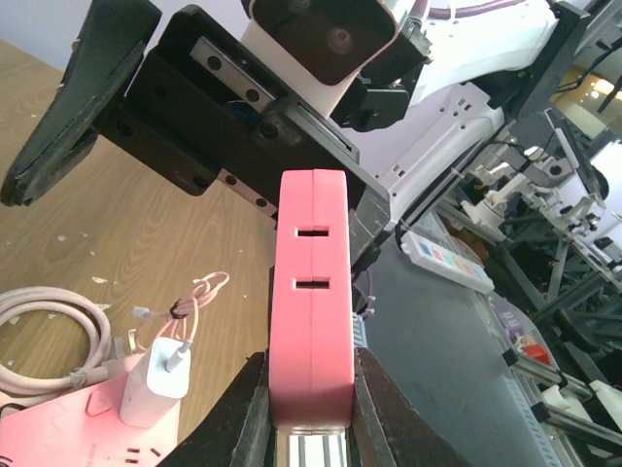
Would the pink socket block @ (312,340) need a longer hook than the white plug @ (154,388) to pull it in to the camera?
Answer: no
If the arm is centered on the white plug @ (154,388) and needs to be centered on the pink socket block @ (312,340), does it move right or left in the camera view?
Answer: right
